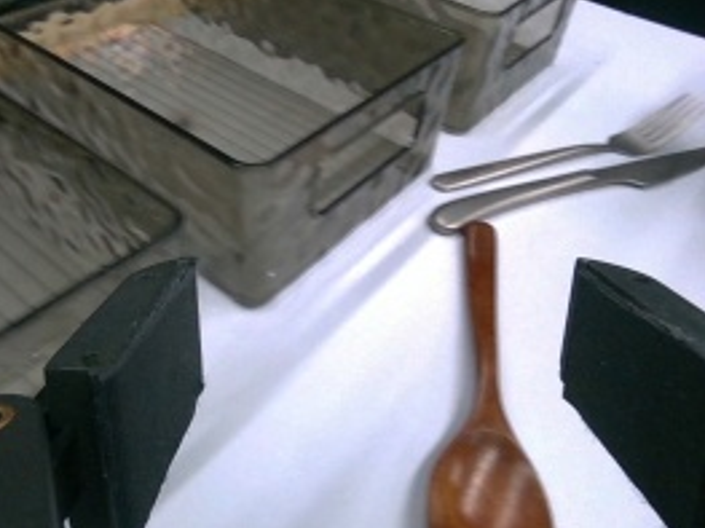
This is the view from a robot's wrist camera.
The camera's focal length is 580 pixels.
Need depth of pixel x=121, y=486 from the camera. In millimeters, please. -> 67 mm
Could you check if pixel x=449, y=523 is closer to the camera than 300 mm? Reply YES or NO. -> YES
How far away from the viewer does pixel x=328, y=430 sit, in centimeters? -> 21.7 cm
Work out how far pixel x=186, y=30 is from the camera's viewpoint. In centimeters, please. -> 40.4 cm
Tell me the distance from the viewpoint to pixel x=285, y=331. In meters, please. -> 0.246 m
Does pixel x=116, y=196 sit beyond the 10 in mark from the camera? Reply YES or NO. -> NO
